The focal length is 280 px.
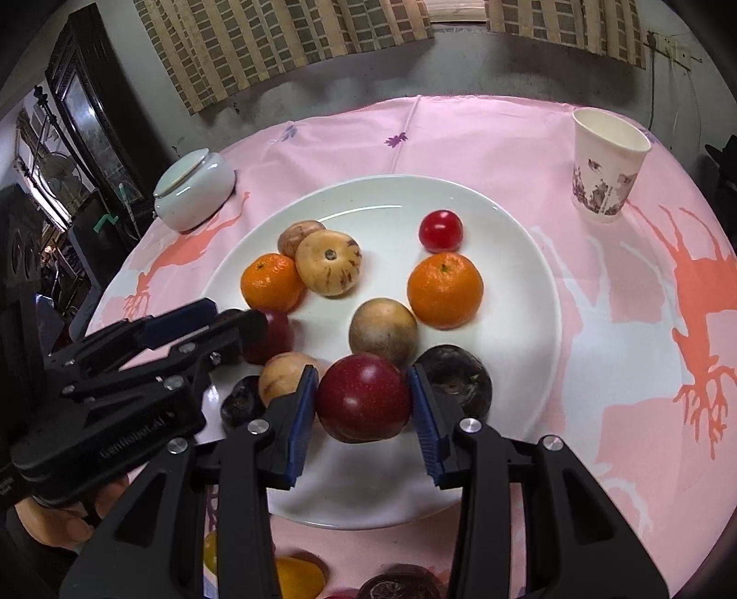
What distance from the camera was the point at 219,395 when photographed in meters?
0.173

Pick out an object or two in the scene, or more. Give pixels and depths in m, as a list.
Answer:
- glossy red apple-like fruit (364, 401): 0.101 m

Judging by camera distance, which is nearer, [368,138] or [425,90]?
[368,138]

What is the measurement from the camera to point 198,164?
31.4 centimetres

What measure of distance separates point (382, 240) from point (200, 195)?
0.282 meters

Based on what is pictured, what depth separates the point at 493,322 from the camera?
0.523ft

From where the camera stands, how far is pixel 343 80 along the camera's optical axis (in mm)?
704

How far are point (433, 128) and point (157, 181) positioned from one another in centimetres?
136.6

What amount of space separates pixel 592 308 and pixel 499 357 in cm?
8.1

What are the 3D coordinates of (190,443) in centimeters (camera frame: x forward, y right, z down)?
(6.2, -5.0, 4.1)

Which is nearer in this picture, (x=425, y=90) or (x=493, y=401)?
(x=493, y=401)

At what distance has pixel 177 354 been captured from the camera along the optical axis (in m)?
0.085

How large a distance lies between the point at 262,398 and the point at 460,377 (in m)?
0.101

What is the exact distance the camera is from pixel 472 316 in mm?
156

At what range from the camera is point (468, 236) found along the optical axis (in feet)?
0.632

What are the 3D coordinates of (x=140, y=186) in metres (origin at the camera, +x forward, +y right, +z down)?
(0.958, -1.080, -0.550)

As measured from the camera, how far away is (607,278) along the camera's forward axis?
0.149 m

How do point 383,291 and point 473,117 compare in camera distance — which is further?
point 473,117
